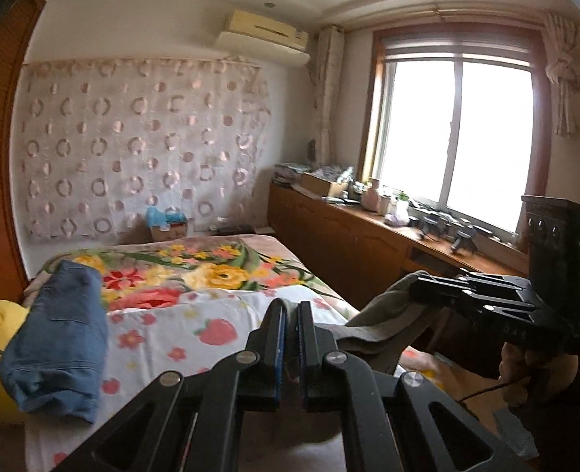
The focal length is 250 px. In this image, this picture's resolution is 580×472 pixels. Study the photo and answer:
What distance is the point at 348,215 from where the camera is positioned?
1.659m

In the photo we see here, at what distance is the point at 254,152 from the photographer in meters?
2.155

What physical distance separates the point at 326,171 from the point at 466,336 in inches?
67.07

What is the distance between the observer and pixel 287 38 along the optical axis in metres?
1.714

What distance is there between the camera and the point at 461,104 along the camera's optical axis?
1255 mm

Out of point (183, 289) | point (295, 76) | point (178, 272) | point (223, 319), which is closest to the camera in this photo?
point (223, 319)

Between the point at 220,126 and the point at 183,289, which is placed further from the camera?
the point at 220,126

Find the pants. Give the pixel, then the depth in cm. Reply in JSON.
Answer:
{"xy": [380, 320], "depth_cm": 17.5}

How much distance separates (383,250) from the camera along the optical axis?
4.737ft

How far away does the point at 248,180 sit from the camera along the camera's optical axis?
87.40 inches

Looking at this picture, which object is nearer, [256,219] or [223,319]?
[223,319]

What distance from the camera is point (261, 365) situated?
7.9 cm

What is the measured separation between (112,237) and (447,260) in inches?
93.24

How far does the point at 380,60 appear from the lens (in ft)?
5.427

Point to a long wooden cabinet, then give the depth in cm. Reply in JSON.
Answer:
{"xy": [376, 243], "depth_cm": 148.5}

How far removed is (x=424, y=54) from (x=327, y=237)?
174.0 cm

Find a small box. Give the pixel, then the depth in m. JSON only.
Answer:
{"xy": [168, 225], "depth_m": 1.792}

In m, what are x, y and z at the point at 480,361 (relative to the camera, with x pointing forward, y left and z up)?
(0.639, -0.723, -0.469)

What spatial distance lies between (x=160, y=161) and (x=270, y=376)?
2.074m

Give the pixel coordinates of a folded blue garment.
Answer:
(59, 340)

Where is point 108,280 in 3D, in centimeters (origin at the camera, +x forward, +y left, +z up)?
(93.0, 86.2, -20.2)
